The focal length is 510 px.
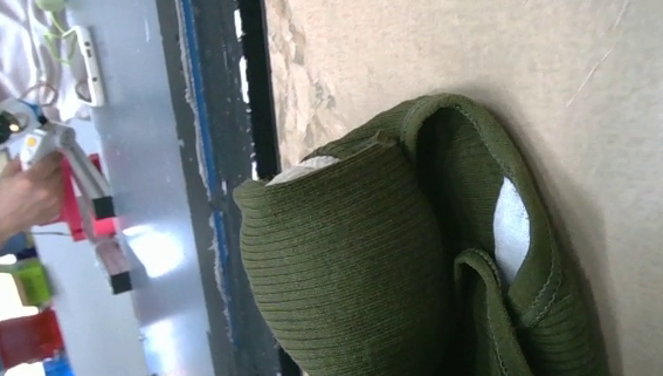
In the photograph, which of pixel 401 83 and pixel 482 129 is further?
pixel 401 83

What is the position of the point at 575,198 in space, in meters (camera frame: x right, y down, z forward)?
(0.047, 0.002, 0.093)

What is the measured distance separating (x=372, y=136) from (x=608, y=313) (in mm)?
61

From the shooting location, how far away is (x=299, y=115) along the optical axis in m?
0.197

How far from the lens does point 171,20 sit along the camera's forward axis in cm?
28.6

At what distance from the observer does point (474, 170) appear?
10.3cm

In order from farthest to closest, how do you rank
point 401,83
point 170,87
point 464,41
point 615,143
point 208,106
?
point 170,87
point 208,106
point 401,83
point 464,41
point 615,143

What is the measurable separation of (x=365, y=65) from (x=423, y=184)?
50mm

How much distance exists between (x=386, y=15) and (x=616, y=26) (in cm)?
6.6

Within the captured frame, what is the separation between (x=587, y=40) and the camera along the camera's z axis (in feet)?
0.271

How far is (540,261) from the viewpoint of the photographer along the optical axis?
0.090 m

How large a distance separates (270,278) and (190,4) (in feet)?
0.666

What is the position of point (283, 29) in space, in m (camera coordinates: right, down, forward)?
(-0.017, -0.057, 0.190)

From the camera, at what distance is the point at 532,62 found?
94 millimetres

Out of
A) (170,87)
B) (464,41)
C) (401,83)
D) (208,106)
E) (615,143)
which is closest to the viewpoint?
(615,143)

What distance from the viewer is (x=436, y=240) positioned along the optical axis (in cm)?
10.4

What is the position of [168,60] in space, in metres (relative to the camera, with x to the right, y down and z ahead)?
(-0.093, -0.074, 0.311)

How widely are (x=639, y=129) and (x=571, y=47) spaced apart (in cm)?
1.9

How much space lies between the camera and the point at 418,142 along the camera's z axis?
112mm

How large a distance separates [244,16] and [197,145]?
0.362 feet

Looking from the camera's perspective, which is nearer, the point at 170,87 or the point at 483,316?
the point at 483,316

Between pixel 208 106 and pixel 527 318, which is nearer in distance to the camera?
pixel 527 318

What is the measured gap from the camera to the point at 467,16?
0.351 feet
